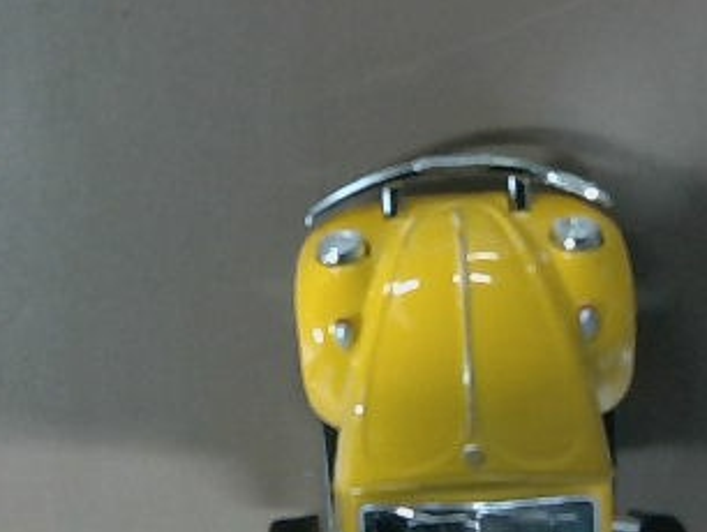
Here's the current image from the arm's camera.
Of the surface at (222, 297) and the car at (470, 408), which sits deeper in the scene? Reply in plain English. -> Checking the surface at (222, 297) against the car at (470, 408), the farther from the camera turns out to be the surface at (222, 297).
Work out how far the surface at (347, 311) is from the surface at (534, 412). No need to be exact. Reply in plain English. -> A straight line from the surface at (347, 311) to the surface at (534, 412) would be 1 in long.
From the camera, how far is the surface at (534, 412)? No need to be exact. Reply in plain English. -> Relative to the camera, the surface at (534, 412) sits at a depth of 5 in.
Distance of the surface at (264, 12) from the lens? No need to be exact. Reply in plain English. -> The range from the camera to the surface at (264, 12) is 6 in.
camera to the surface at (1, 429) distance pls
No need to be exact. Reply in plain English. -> The surface at (1, 429) lies at roughly 7 in from the camera.
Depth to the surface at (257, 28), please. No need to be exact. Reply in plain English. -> The surface at (257, 28) sits 6 in from the camera.
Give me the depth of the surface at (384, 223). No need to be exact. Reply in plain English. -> The depth of the surface at (384, 223) is 6 in.
